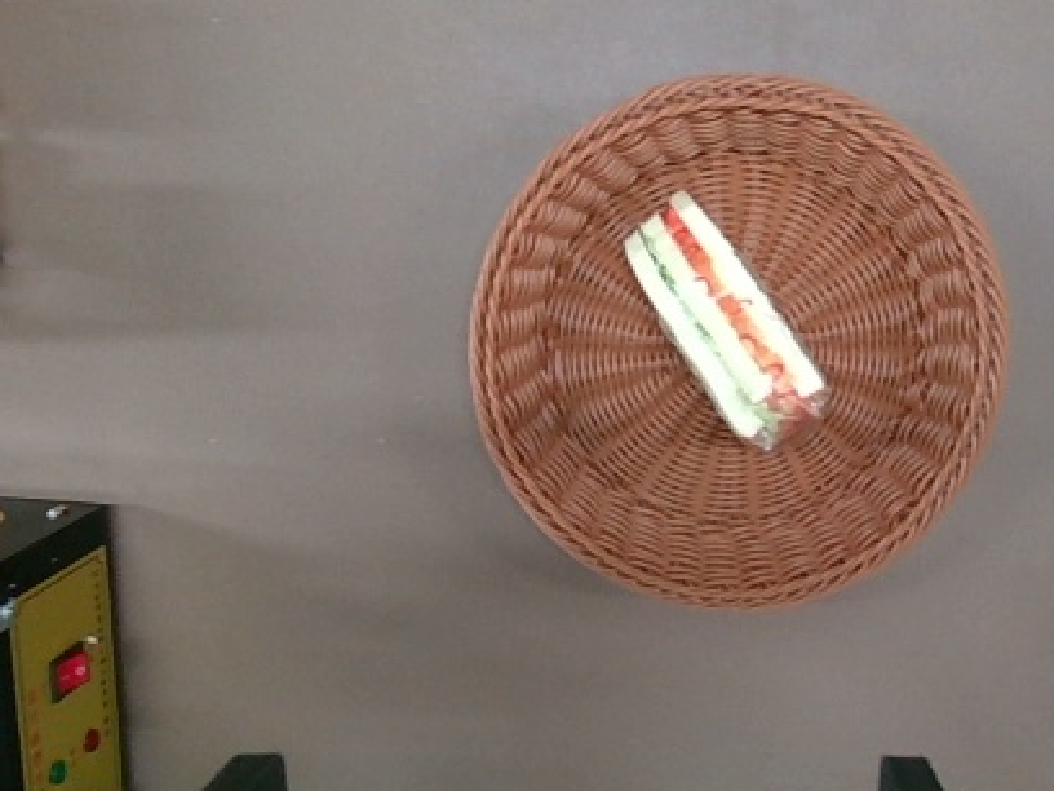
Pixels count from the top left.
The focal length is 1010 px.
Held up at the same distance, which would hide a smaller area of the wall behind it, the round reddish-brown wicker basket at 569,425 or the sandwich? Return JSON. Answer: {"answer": "the sandwich"}
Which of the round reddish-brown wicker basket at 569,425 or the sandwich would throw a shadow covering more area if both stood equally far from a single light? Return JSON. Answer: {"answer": "the round reddish-brown wicker basket"}
